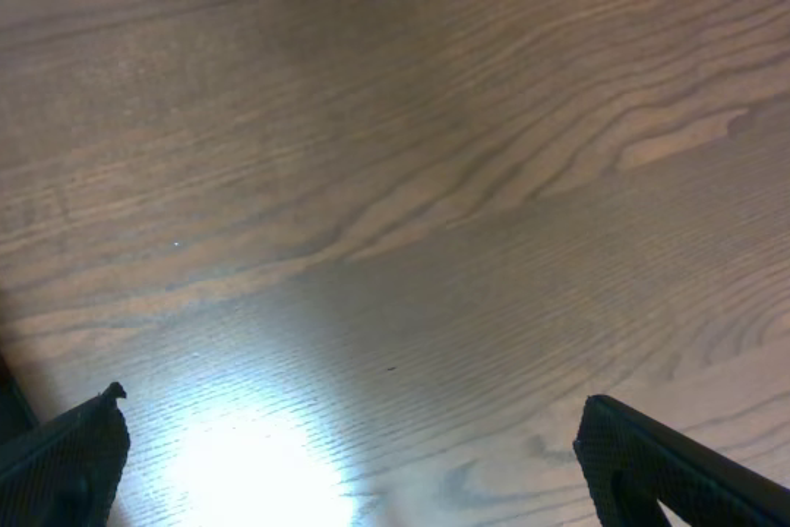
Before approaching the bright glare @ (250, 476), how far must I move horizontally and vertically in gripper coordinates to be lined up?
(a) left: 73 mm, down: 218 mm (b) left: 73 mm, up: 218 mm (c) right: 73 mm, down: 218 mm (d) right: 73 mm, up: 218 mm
a
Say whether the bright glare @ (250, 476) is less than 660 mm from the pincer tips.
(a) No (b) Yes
b
